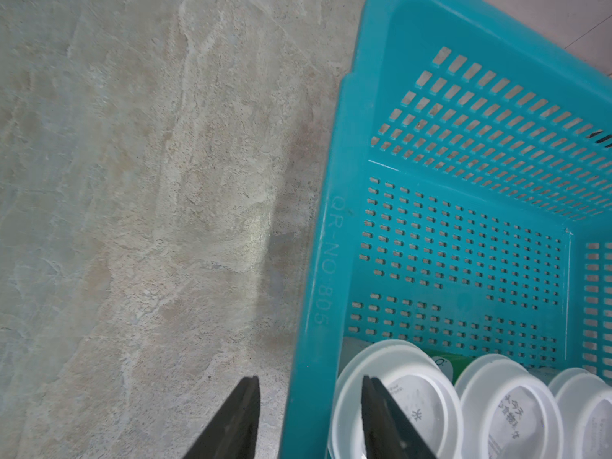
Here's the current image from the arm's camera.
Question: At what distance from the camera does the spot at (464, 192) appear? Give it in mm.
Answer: about 236mm

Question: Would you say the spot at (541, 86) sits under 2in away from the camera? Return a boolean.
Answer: false

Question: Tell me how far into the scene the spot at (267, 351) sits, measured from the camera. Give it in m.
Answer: about 0.181m

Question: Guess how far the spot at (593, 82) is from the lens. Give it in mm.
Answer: about 137mm

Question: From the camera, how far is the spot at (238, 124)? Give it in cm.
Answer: about 19.5cm

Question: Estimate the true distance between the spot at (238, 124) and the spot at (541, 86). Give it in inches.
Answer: about 7.4in

